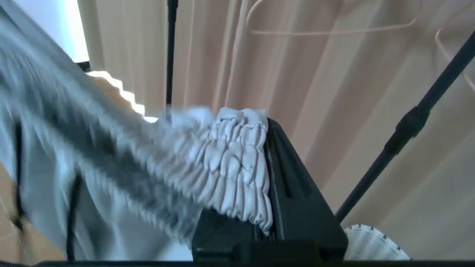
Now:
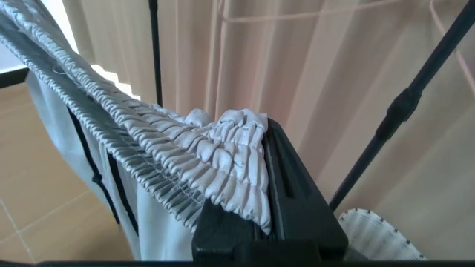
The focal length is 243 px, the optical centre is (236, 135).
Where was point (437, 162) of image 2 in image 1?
[440, 182]
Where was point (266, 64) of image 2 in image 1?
[276, 77]
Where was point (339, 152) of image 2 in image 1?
[343, 167]
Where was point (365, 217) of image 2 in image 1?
[368, 234]
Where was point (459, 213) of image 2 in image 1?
[462, 234]
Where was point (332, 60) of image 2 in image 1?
[340, 77]
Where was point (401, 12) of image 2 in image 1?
[409, 36]
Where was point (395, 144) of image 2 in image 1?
[400, 162]
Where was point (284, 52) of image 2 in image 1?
[295, 67]
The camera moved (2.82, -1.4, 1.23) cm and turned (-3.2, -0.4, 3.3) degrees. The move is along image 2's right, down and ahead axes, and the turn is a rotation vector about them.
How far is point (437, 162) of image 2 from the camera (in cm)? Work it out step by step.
In image 1: (440, 182)
Lens distortion: small
Corrected for the turn = (440, 182) rotated by (3.2, 0.4, -3.3) degrees = (443, 157)
Shift in x = 443 - 437 = 6 px, too small to triangulate
Estimated depth ≈ 62.8 cm
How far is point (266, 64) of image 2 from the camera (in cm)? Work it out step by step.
In image 1: (276, 77)
Lens distortion: small
Corrected for the turn = (276, 77) rotated by (3.2, 0.4, -3.3) degrees = (275, 60)
Shift in x = 275 - 266 = 9 px, too small to triangulate
Estimated depth ≈ 73.9 cm
